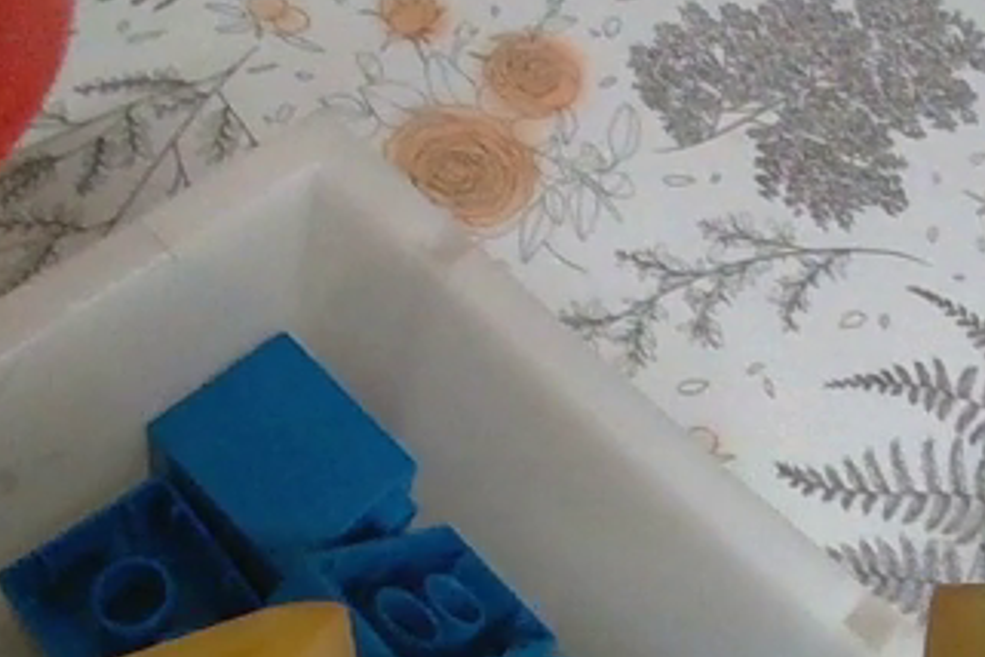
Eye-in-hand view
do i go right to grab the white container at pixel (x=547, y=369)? no
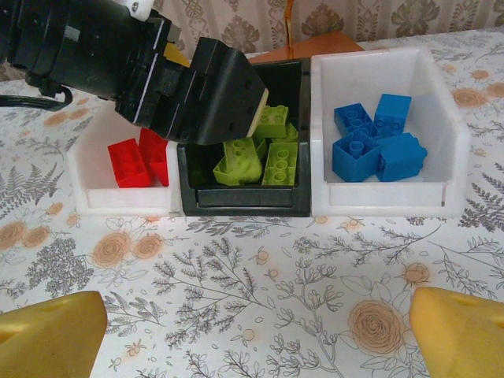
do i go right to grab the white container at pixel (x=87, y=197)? no
